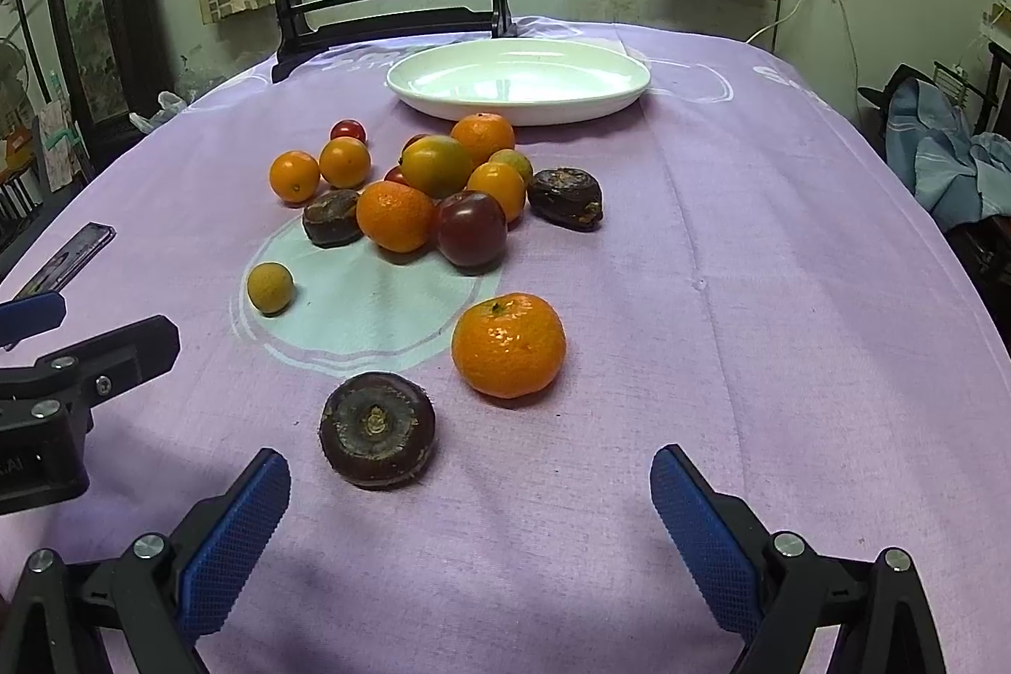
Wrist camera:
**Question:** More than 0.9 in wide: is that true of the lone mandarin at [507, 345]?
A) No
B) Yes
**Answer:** B

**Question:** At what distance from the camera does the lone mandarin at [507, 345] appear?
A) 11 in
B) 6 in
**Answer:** B

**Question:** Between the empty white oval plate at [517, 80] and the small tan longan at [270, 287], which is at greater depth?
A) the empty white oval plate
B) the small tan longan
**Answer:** A

